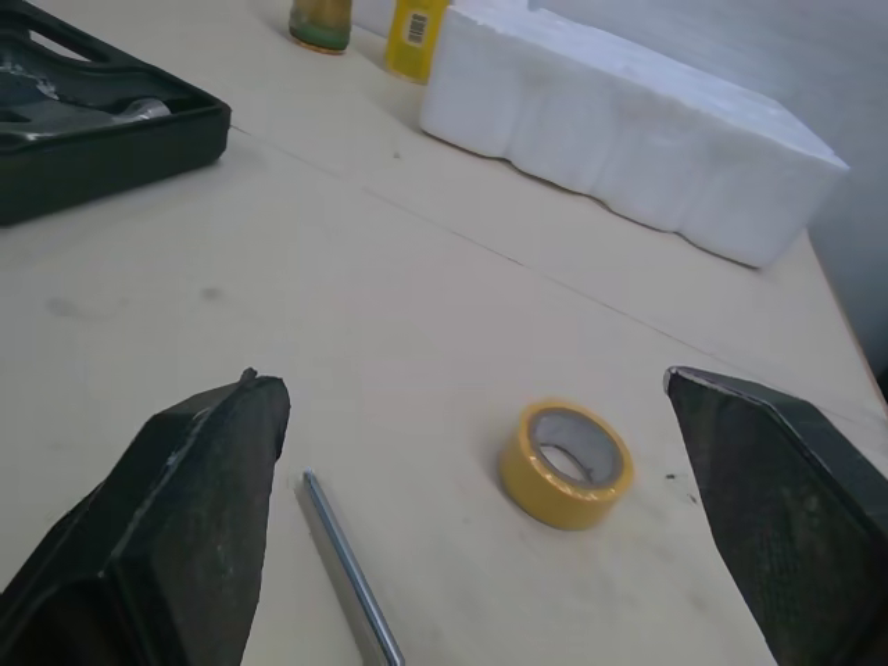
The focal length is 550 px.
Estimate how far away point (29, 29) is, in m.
0.329
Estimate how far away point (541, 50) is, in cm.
39.5
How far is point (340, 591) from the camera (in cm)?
14.7
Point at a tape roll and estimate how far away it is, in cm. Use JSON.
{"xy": [569, 502], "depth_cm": 17.9}
